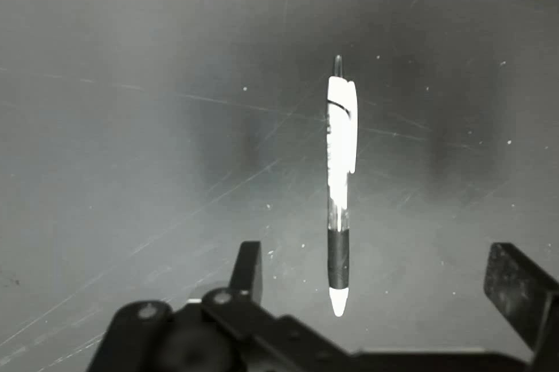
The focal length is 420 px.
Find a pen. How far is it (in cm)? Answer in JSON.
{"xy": [340, 92], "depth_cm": 19.8}
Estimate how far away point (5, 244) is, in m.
0.227
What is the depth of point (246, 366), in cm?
9.9
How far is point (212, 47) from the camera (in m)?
0.197
